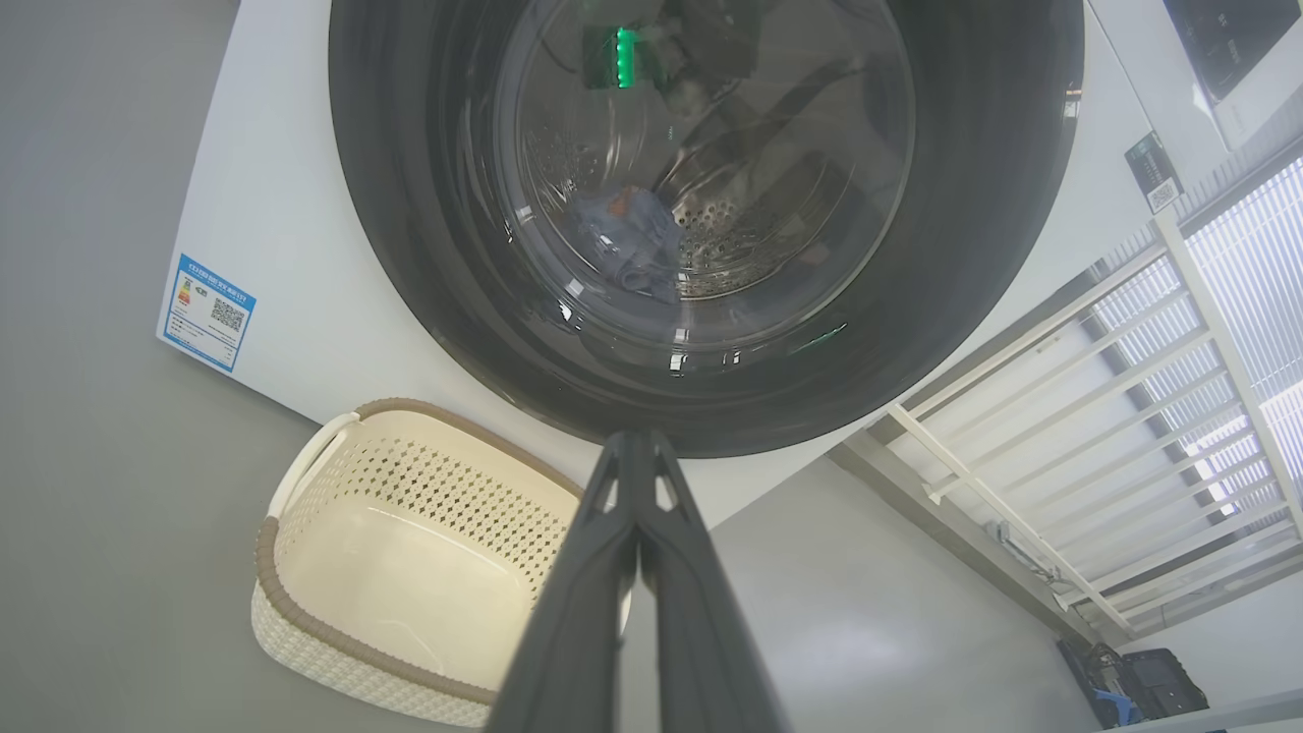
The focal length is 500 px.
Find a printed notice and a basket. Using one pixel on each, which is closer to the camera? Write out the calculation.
Printed notice: at (210, 308), depth ≈ 42.5 cm
Basket: at (418, 512), depth ≈ 51.7 cm
Compare the depths: 42.5 < 51.7
Closer: printed notice
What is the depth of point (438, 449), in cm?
48.2
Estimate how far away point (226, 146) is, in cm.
34.4
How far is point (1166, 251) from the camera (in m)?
1.06
